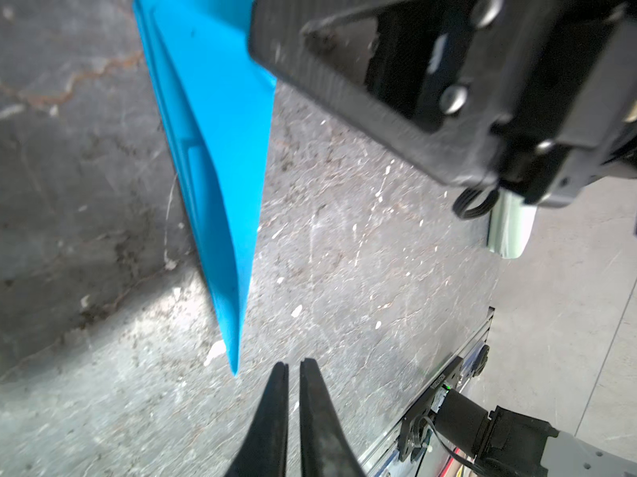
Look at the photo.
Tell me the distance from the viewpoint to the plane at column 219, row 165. The depth is 10.3 cm.
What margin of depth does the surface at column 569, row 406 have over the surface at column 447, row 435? The surface at column 569, row 406 sits 19.1 cm further back.
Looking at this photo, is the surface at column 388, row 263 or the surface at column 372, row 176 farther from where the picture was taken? The more distant is the surface at column 388, row 263.
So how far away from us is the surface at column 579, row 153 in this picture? The camera is 8.2 cm from the surface at column 579, row 153.
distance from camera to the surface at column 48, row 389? About 8.4 cm from the camera.
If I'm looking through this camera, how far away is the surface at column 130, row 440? 10.9 cm.
